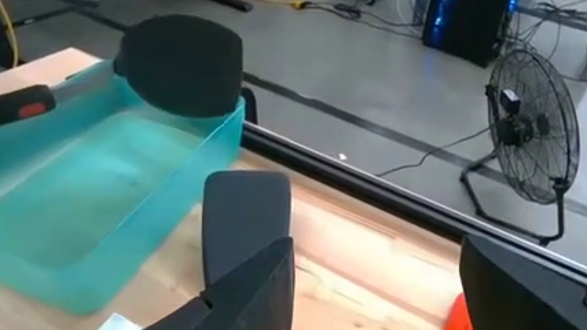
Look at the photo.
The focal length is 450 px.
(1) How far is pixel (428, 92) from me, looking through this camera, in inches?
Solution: ~92.7 in
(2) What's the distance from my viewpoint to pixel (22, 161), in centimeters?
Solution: ~48.4 cm
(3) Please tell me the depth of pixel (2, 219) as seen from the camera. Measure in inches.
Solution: ~17.1 in
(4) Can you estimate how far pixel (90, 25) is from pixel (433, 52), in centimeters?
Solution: ~207.2 cm
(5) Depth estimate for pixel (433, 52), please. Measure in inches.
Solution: ~108.1 in
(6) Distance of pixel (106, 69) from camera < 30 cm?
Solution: No
